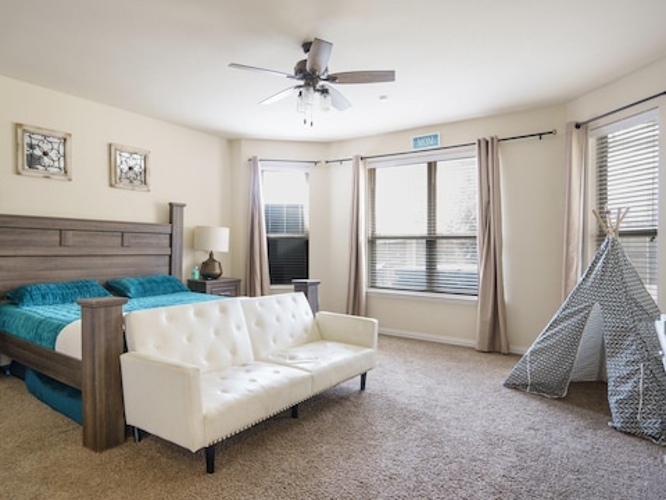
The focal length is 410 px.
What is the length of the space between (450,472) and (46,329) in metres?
2.78

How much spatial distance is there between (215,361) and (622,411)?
268 cm

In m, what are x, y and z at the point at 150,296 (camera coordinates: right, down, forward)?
(-1.95, 0.50, 4.30)

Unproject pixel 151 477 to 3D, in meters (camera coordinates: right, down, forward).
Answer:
(-0.92, 1.15, 2.04)

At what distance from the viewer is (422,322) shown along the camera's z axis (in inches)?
207

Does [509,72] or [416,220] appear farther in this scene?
[416,220]

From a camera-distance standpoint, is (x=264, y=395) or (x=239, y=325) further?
(x=239, y=325)

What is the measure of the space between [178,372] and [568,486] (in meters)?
2.01

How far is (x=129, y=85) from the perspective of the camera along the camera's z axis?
3798mm

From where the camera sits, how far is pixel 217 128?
17.1ft

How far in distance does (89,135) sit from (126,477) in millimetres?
3590

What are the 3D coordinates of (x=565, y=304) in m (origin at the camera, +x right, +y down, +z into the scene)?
(1.87, 0.44, 3.33)

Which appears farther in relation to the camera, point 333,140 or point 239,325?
point 333,140

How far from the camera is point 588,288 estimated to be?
3.19 metres

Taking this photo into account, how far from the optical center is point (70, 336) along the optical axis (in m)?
2.60

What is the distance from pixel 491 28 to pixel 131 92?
3.29 m

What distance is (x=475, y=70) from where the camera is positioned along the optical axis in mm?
3509

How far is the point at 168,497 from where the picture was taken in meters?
1.88

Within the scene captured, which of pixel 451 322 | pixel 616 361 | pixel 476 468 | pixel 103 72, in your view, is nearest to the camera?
pixel 476 468

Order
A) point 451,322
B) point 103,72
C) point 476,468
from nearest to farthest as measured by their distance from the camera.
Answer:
1. point 476,468
2. point 103,72
3. point 451,322

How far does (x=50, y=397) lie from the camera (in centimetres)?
284

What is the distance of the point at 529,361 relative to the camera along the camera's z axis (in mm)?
3418

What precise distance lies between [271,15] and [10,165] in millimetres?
2910
